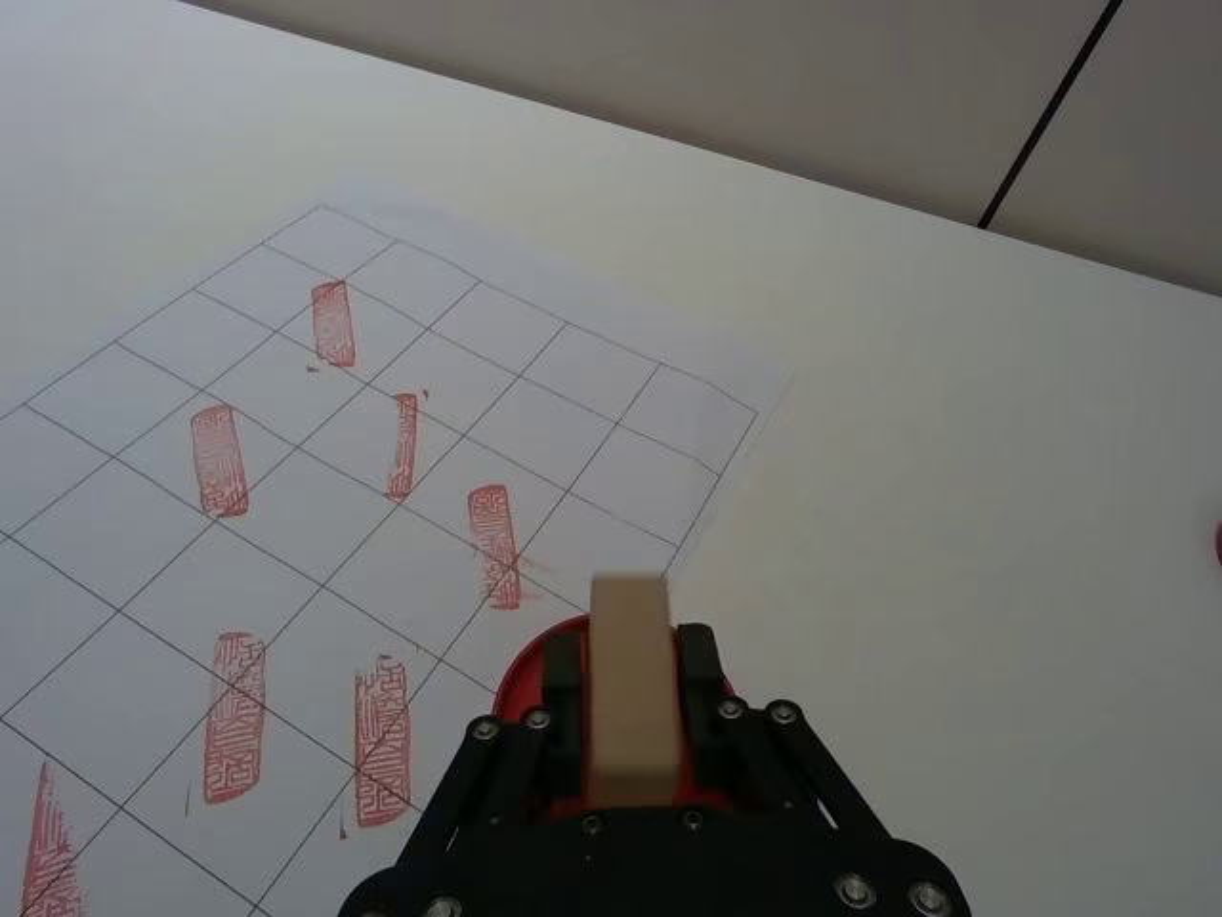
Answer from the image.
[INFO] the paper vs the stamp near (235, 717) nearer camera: The stamp.
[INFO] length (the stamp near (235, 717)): 4 cm.
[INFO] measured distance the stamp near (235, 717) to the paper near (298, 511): 6 cm.
